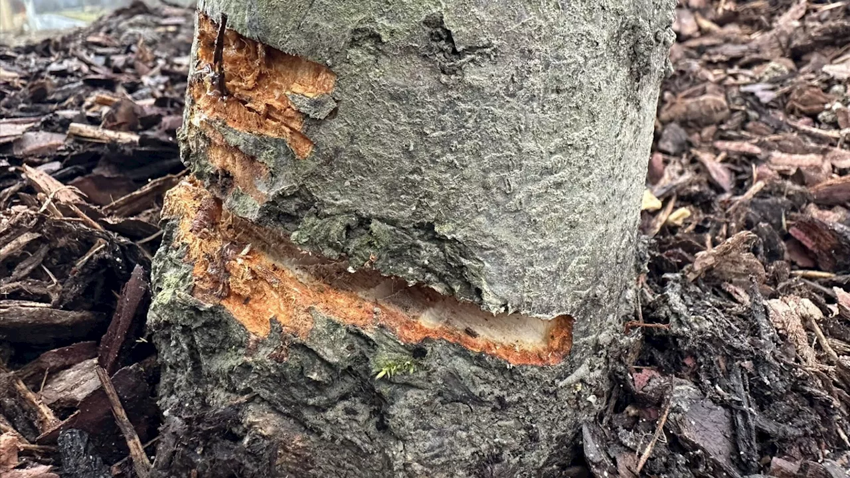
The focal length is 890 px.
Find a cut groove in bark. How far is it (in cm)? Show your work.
Position in the image: (337, 289)
Opposite edges: (176, 241), (564, 354)
Size in the image = sqrt((564 - 176)^2 + (354 - 241)^2) = 404 px
Physical size: about 16.0 cm
Distance = focal length * physical size / size in the image = 890 * 16.0 / 404 = 35.2 cm
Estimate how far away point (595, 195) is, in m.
0.341
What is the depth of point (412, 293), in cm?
35.0
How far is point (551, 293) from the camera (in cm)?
34.1
